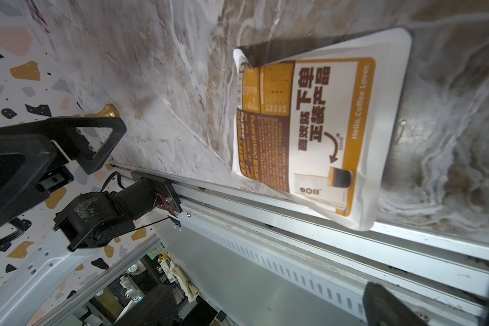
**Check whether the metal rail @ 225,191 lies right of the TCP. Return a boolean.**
False

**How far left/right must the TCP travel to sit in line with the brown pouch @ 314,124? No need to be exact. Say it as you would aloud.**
Right twenty-three millimetres

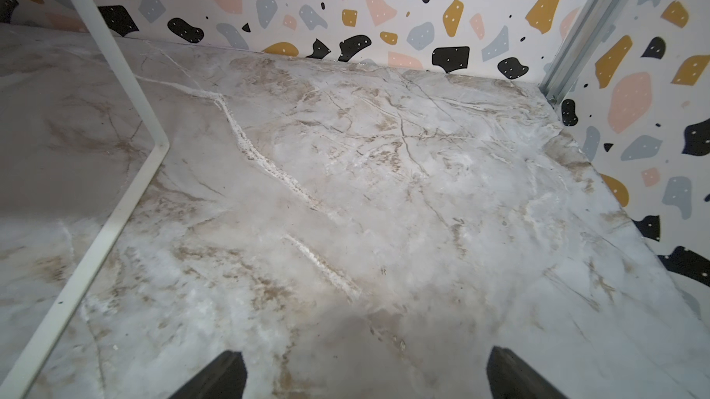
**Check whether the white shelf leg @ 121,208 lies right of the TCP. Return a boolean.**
False

